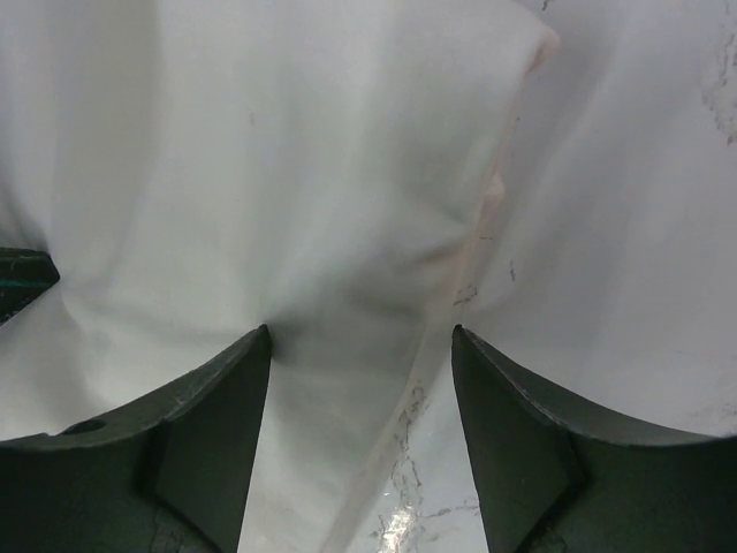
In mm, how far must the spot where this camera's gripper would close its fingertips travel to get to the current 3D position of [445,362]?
31

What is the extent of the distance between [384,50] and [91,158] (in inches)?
4.31

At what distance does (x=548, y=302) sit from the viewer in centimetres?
14.1

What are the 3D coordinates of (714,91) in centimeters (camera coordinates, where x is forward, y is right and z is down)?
(11.7, 9.1, -4.9)

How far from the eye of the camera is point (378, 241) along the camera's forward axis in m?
0.131

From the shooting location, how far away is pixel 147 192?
0.500ft

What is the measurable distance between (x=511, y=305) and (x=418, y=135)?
0.061 meters

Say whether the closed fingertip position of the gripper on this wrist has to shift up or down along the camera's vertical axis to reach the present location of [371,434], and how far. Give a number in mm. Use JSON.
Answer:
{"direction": "down", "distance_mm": 35}

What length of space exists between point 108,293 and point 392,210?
0.109 m

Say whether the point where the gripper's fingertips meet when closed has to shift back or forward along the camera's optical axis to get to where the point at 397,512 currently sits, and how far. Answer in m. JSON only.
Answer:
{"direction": "forward", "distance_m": 0.026}

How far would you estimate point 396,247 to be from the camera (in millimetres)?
131

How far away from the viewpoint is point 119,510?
6.0 centimetres

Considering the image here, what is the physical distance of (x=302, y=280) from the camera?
0.140 meters

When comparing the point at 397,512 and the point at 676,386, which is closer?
the point at 676,386

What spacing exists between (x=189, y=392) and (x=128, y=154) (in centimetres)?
9.9

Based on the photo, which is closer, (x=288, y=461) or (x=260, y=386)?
(x=260, y=386)

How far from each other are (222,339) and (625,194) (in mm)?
135

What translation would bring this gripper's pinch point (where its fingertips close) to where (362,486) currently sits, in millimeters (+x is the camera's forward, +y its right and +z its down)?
(24, 0, 60)

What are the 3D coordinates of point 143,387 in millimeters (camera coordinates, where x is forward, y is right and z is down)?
(165, -82, 41)

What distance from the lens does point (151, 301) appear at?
158 mm

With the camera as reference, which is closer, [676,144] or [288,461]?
[676,144]

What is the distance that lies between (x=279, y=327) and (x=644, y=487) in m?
0.114

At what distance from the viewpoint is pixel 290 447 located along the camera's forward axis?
16.4 cm

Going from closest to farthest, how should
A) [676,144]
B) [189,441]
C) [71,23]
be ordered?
[189,441], [676,144], [71,23]

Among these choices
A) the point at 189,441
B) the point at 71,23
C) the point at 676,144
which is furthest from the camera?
the point at 71,23

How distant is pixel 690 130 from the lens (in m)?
0.120

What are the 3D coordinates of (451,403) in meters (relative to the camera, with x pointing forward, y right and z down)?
(0.158, 0.030, 0.044)
